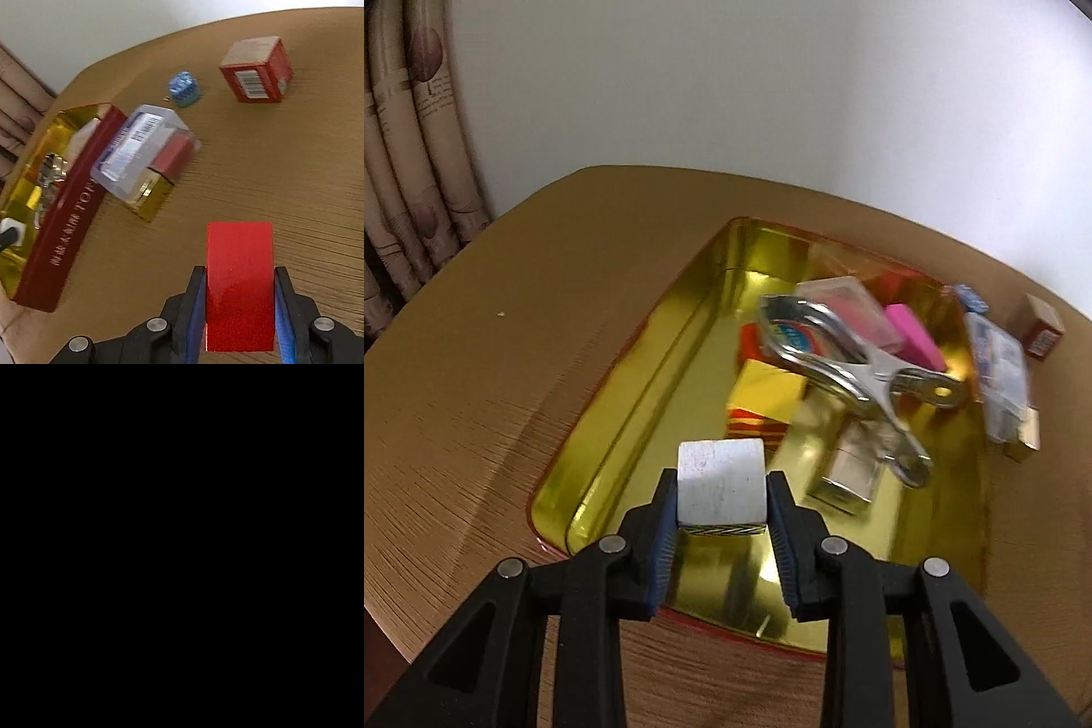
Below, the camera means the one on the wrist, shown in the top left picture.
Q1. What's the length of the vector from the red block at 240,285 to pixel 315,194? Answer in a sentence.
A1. In the real scene, the red block at 240,285 and pixel 315,194 are separated by 94 millimetres, point to point.

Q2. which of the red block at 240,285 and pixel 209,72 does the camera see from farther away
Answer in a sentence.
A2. Comparing how far the red block at 240,285 and pixel 209,72 are from the camera, the farther is pixel 209,72.

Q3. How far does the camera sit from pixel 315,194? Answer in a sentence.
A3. From where the picture was taken, pixel 315,194 is about 159 millimetres away.

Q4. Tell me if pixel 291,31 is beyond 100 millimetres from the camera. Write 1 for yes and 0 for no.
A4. 1

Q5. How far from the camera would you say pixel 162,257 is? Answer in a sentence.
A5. In camera coordinates, pixel 162,257 has a depth of 202 millimetres.

